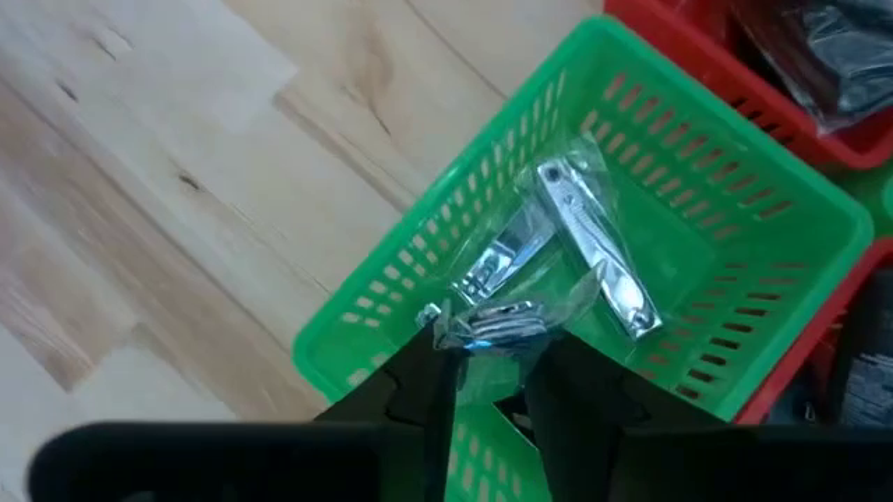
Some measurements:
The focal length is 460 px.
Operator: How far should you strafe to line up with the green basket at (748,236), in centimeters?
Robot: right 10.4
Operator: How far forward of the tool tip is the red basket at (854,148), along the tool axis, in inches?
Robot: 2.0
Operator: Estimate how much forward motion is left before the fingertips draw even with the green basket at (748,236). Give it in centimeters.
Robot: 6.6
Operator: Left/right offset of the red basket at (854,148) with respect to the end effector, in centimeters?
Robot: right 12.0
